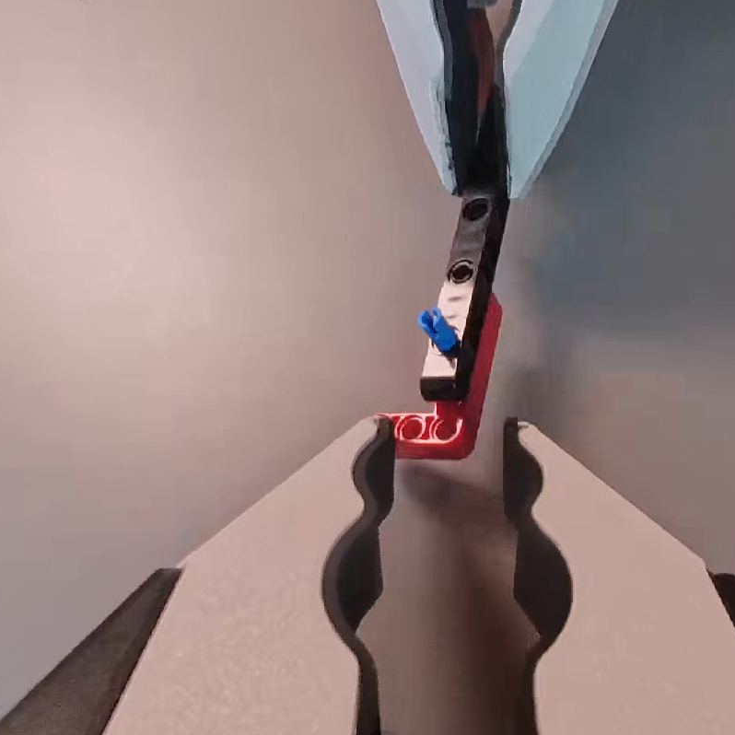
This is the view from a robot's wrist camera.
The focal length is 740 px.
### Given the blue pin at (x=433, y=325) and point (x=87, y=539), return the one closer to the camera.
the blue pin at (x=433, y=325)

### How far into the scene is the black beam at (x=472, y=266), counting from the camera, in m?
0.159m

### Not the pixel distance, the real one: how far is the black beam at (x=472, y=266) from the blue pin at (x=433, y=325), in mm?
19mm

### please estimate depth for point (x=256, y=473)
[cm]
17.4cm

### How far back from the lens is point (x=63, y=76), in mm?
245mm

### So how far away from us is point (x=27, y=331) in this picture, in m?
0.203m

